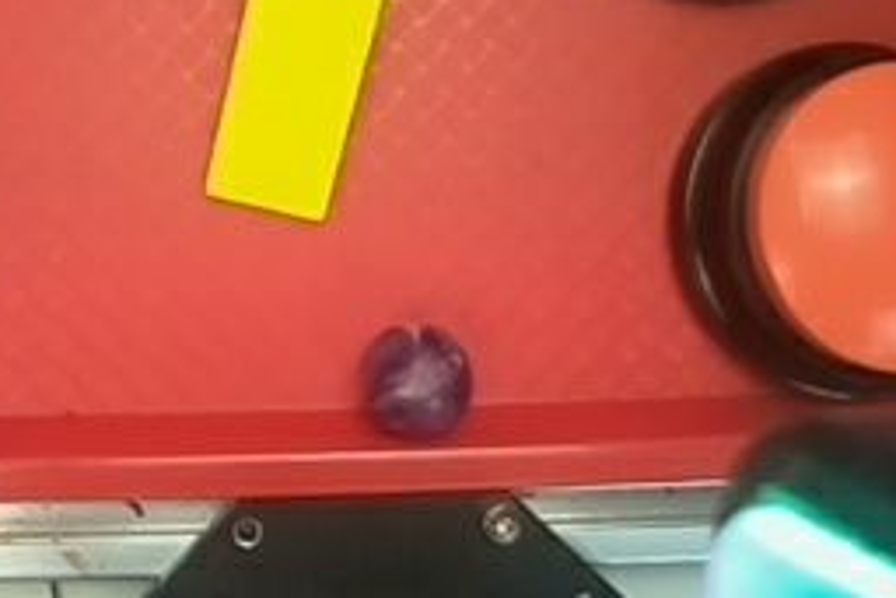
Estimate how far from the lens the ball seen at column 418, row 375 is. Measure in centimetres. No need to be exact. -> 26 cm
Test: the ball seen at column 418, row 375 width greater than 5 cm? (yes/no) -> No
